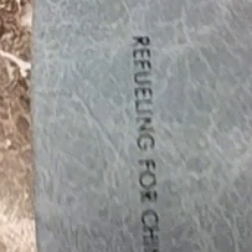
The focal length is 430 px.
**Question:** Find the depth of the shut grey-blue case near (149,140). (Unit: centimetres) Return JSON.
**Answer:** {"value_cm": 11.4}

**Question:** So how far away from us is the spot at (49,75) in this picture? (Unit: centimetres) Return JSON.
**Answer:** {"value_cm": 11.8}

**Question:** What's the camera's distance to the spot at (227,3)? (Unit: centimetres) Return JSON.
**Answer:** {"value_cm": 11.3}

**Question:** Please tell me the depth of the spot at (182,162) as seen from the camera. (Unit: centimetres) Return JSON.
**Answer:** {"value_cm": 11.2}

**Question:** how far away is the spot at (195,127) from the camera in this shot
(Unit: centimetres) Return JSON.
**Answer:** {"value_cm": 11.2}

